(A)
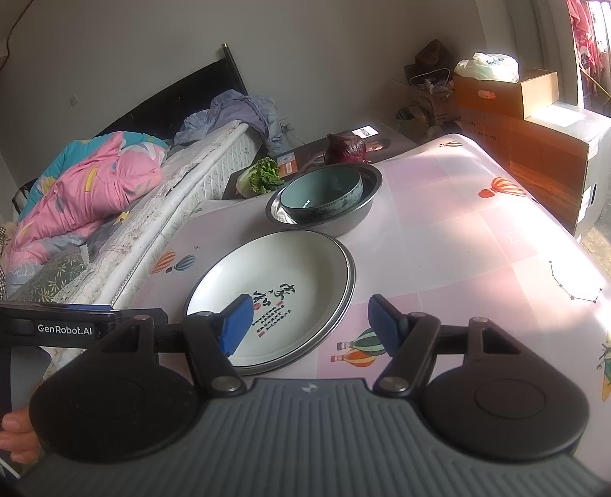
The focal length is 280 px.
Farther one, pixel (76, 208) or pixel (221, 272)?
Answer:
Pixel (76, 208)
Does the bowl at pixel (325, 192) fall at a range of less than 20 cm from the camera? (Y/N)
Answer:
N
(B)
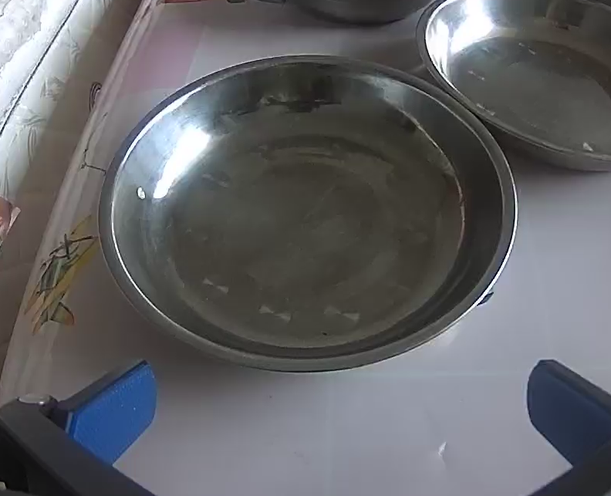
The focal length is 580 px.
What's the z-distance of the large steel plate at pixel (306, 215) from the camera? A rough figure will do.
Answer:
Roughly 30 cm
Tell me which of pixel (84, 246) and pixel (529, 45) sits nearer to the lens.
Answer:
Pixel (84, 246)
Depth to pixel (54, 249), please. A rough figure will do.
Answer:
Roughly 30 cm
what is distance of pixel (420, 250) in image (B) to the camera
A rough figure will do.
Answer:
Roughly 28 cm
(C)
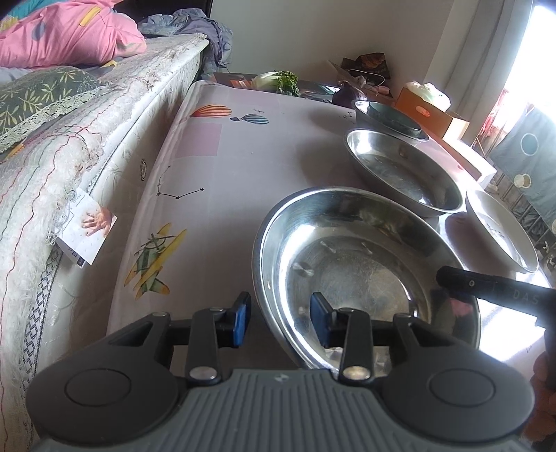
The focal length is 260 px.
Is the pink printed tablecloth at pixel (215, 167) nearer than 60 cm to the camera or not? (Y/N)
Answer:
Y
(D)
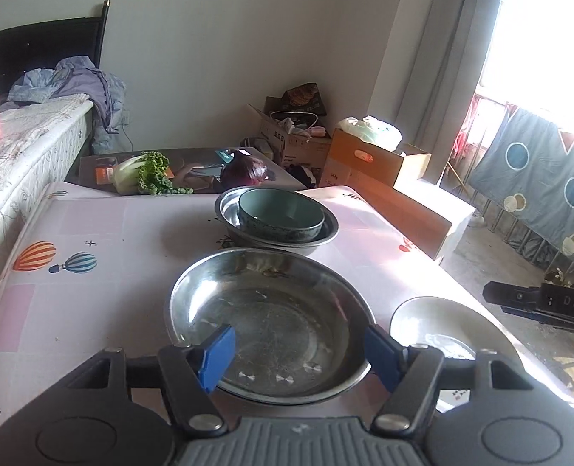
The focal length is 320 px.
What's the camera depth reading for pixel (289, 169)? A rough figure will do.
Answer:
Roughly 171 cm
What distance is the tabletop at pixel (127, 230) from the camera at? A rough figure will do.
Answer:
Roughly 40 cm
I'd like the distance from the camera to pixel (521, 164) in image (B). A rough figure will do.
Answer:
Roughly 32 cm
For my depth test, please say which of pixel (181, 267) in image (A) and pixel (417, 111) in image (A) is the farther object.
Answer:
Pixel (417, 111) in image (A)
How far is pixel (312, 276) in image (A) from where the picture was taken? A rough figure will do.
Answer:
Roughly 31 cm
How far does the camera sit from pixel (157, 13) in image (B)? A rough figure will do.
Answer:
Roughly 44 cm
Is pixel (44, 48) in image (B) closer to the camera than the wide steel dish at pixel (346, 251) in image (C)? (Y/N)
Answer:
N
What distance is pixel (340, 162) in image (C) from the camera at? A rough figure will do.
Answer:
Roughly 34 cm
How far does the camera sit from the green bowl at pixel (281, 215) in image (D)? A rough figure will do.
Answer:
Roughly 44 cm
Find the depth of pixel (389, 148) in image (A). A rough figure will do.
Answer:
Roughly 69 cm
